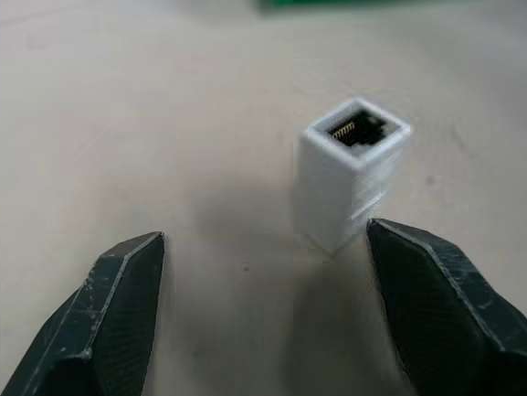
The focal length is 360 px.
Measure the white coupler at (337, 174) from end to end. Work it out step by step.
True size ≈ 3.8 cm
Opposite edges: (306, 234), (374, 104)
Size in pixels = √((374 - 306)² + (234 - 104)²) = 147 px
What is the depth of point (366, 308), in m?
0.093
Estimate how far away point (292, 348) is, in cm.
8.8
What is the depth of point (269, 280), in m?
0.099
